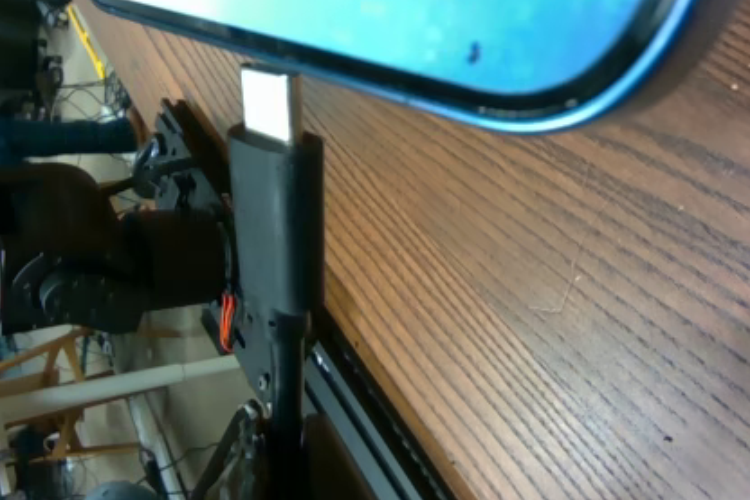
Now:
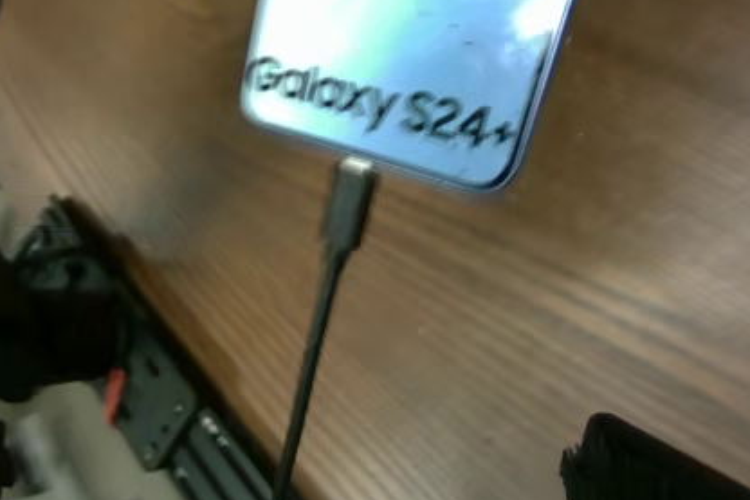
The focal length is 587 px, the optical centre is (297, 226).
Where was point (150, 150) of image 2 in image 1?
hidden
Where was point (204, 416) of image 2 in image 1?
[317, 351]
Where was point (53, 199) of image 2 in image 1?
[165, 104]
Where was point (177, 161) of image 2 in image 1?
hidden
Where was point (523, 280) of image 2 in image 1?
[740, 217]
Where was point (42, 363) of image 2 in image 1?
[141, 294]
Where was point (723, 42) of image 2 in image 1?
out of view
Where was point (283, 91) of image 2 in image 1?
moved
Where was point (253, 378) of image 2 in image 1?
[368, 310]
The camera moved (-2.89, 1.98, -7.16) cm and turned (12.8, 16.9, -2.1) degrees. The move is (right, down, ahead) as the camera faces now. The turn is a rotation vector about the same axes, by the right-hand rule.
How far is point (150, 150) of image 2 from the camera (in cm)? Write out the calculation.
Match in image 1: hidden, so can't triangulate
Estimated depth ≈ 46.4 cm
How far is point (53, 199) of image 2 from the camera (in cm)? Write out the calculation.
Match in image 1: (165, 104)
Lens distortion: small
With the camera's turn undone = (165, 104) rotated by (-12.8, -16.9, 2.1) degrees = (-28, 223)
Disparity in x = -28 − 53 = -81 px
Pixels from centre = -28 − 297 = -325 px
Depth = (focal length × move right − pixels from centre × move ahead) / disparity = (587 × (-2.89) − (-325) × (-7.16)) / (-81) = (-1696.43 − 2327) / (-81) = -4023.43 / (-81) = 49.7 cm
